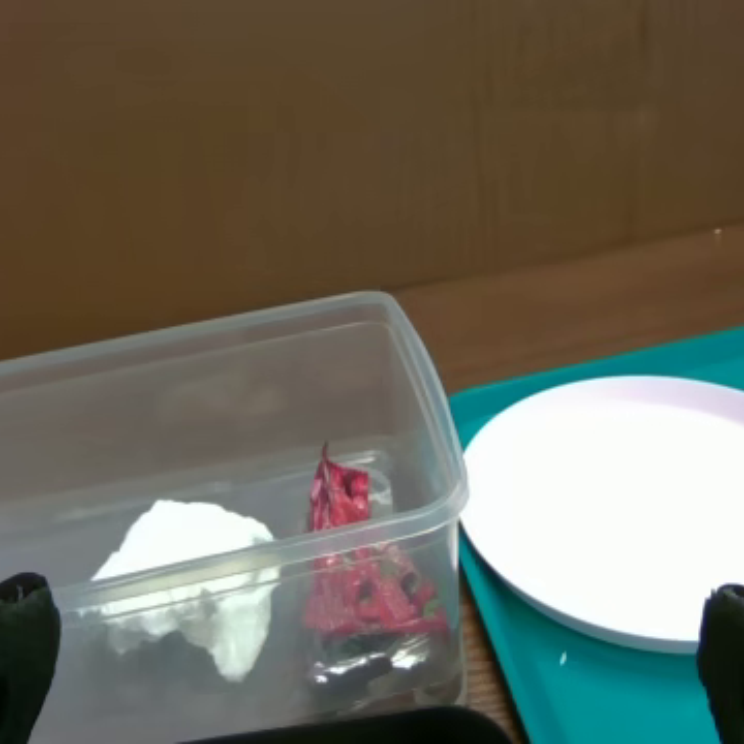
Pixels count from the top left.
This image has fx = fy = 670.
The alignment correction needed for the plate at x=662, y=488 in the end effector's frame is 0.142 m to the right and 0.128 m down.
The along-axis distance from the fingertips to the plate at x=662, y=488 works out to 0.207 m.
